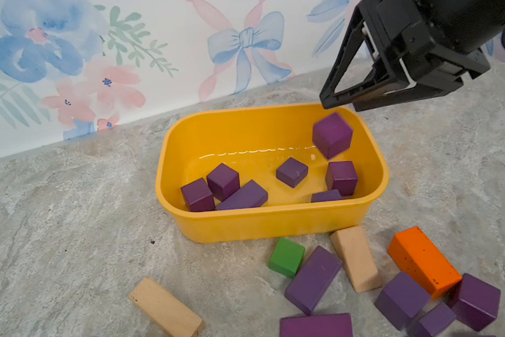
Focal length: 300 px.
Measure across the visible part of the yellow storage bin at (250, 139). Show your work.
Physical size ≈ 16.2 cm
Opposite edges: (266, 106), (277, 236)
Size in the image = sqrt((277 - 266)^2 + (236 - 106)^2) = 130 px
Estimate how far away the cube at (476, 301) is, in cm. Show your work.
Physical size ≈ 3.9 cm
Opposite edges: (465, 324), (486, 282)
Size in the image = sqrt((486 - 465)^2 + (324 - 282)^2) = 47 px
Depth = focal length * physical size / size in the image = 300 * 3.9 / 47 = 24.9 cm
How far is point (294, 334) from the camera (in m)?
0.265
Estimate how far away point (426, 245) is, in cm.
29.4
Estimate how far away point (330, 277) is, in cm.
29.3
